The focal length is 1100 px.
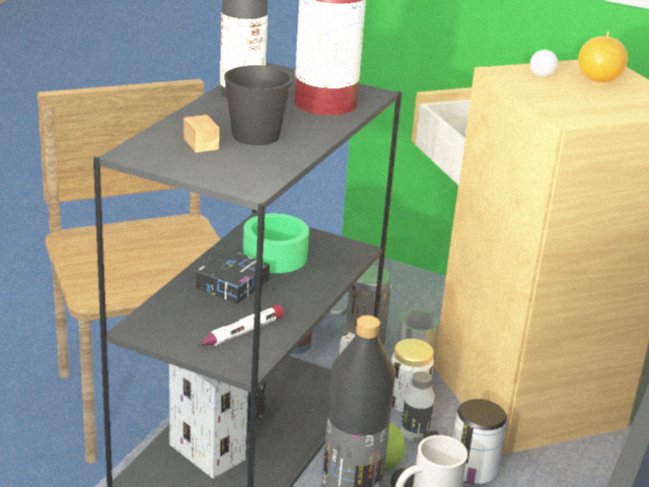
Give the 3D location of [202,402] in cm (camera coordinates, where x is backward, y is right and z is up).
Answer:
(-156.5, -17.5, -22.7)

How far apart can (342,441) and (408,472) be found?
0.343ft

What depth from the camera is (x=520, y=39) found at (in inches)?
75.54

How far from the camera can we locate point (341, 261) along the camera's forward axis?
167.4 cm

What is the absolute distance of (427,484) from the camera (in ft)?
5.033

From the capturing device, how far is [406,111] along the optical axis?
2.078 m

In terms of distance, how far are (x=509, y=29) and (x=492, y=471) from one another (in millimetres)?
768

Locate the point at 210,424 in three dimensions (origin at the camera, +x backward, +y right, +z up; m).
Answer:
(-1.568, -0.163, -0.259)

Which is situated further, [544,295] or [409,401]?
[409,401]

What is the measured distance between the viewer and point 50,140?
2.736 m

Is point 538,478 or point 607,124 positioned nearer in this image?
point 607,124

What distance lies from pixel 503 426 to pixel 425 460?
15.6 centimetres

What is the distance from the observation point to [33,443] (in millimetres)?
2838

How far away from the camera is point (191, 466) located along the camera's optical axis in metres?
1.632

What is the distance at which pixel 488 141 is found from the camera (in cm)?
163.6

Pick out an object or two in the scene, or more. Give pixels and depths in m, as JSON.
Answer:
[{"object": "can", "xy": [481, 437], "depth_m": 1.606}, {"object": "bottle", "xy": [418, 406], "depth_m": 1.700}]

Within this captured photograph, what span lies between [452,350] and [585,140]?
1.633 feet

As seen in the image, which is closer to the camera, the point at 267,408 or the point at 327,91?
the point at 327,91
